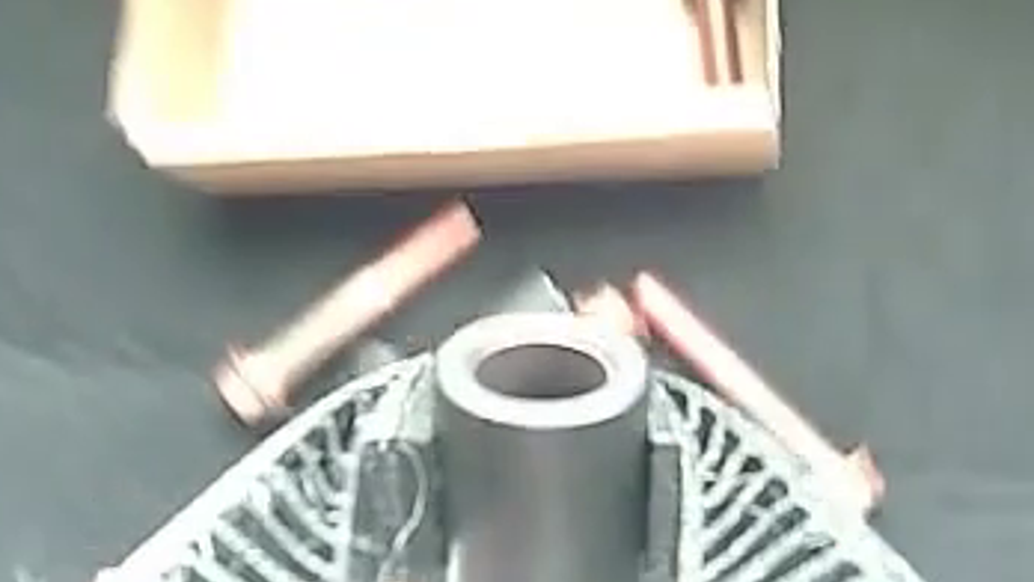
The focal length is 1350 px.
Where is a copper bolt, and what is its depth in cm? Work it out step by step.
Pixel: (259, 378)
Opposite edges: (223, 401), (479, 233)
Span in the image = sqrt((479 - 223)**2 + (401 - 233)**2) = 306 px
Actual span ~ 7.7 cm
Distance from the camera = focal length * actual span / span in the image = 1350 * 7.7 / 306 = 34.0 cm
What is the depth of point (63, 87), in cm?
38.3
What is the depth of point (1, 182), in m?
0.378
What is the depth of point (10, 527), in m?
0.357
